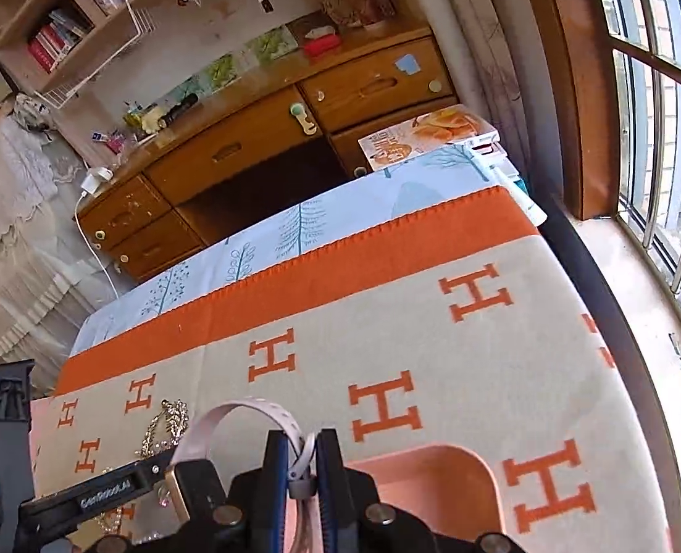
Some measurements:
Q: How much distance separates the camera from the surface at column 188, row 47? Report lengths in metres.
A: 1.143 m
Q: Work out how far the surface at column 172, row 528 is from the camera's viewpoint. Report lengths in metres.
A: 0.227 m
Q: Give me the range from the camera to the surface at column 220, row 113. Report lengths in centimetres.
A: 86.0 cm
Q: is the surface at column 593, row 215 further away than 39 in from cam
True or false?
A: false
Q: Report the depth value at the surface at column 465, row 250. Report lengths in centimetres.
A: 30.4 cm
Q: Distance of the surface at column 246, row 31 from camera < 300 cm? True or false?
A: true
